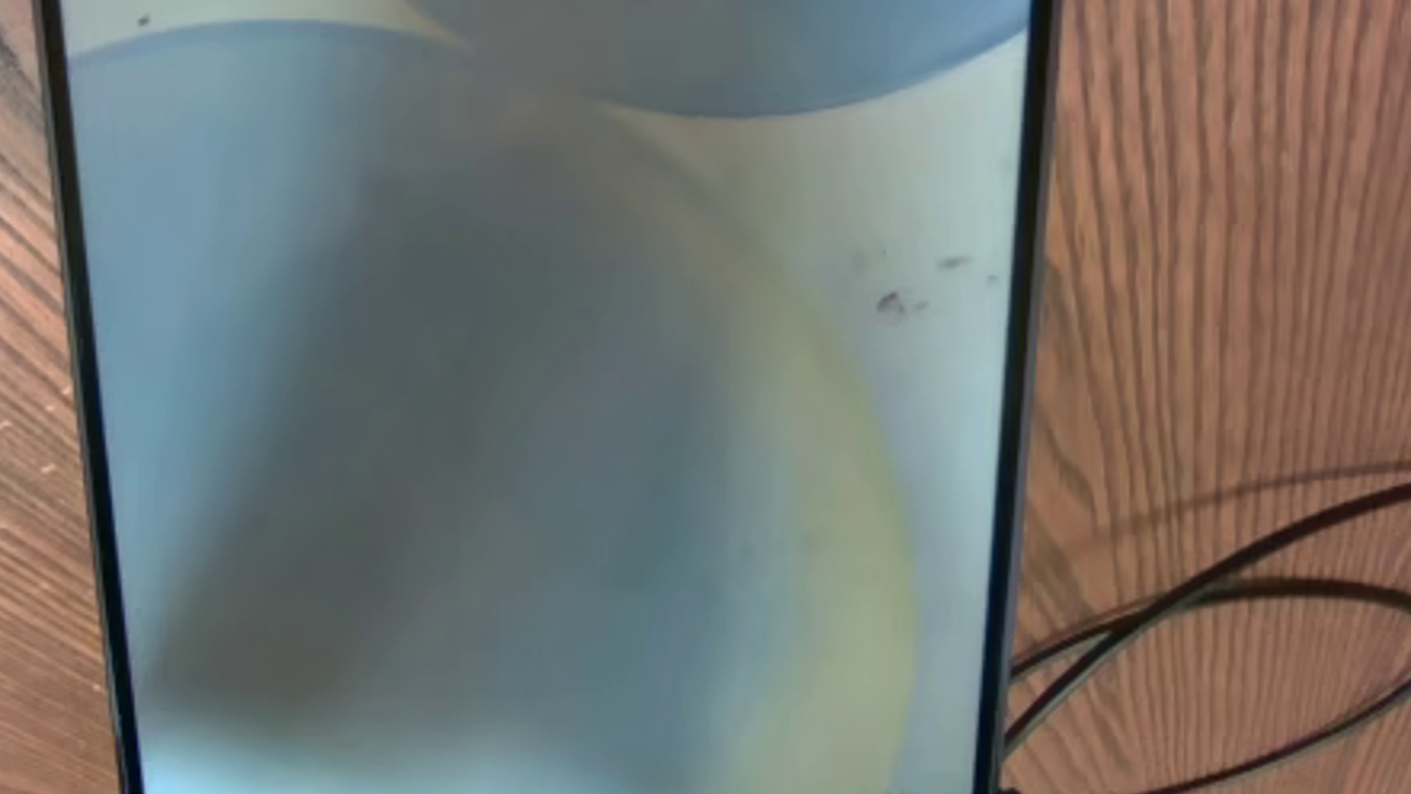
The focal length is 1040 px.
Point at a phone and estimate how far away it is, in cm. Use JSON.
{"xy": [551, 200], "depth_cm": 6.8}
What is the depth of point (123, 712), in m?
0.081
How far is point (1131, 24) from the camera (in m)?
0.160
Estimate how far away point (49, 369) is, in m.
0.180
